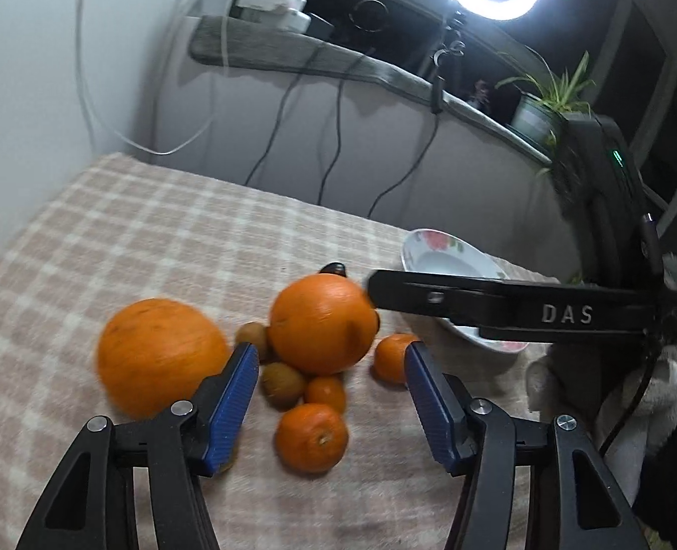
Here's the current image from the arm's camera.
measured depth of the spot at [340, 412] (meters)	0.17
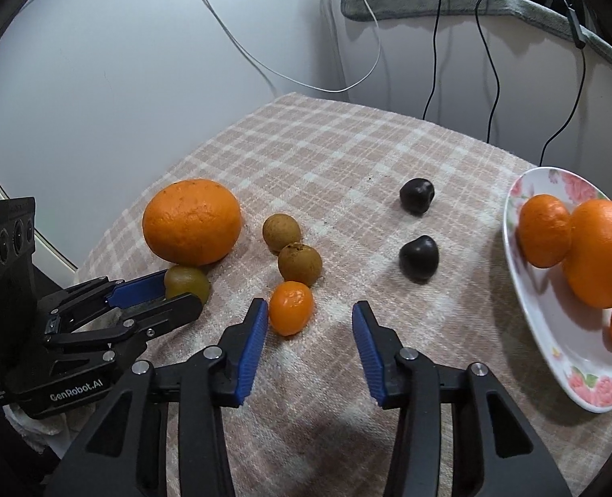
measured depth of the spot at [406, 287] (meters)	0.13
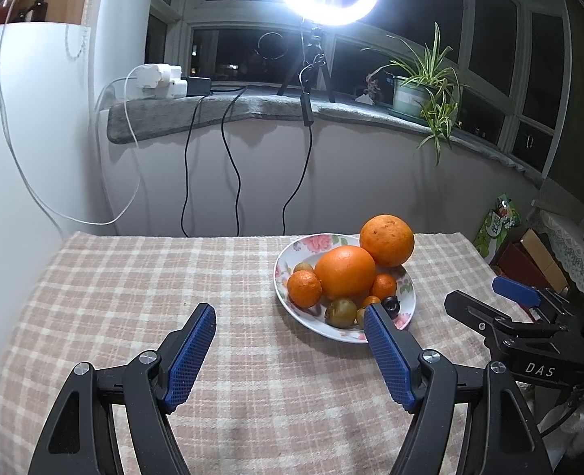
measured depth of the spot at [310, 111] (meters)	0.42
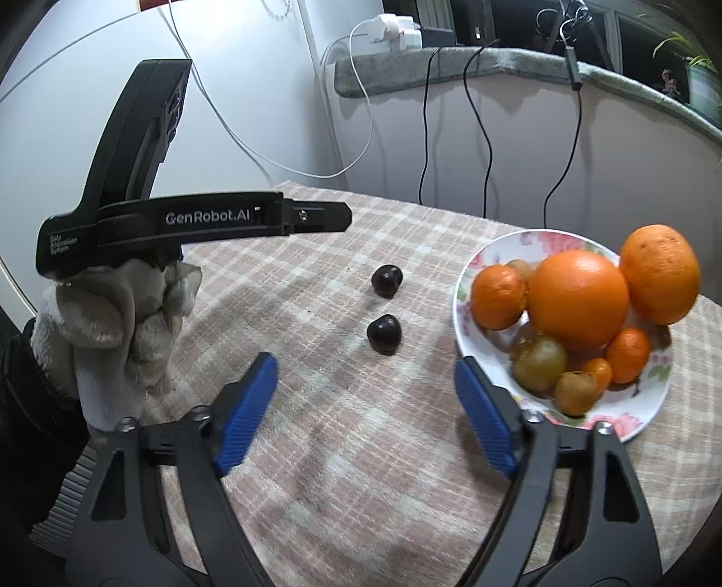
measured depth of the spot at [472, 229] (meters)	0.27
